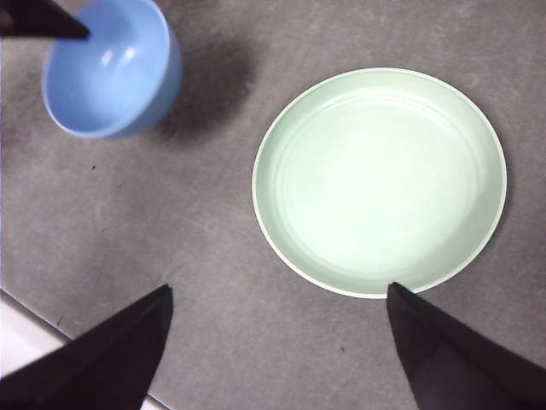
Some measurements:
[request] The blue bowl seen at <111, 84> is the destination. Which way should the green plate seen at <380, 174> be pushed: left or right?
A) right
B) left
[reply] B
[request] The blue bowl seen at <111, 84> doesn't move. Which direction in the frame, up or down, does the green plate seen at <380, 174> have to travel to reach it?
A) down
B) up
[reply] B
